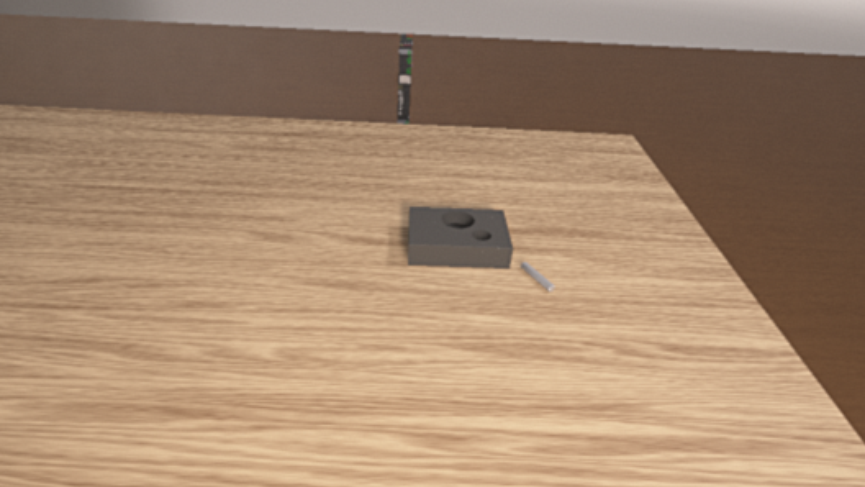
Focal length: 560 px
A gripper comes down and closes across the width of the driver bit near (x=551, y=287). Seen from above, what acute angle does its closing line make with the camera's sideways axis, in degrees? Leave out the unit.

33

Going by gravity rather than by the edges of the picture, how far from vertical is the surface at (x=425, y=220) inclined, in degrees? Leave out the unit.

90

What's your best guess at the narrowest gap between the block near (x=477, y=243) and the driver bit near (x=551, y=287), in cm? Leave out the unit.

1

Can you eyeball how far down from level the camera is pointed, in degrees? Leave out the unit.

33

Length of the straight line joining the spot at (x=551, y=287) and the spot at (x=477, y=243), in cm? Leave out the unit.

8

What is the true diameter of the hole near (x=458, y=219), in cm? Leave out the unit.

4

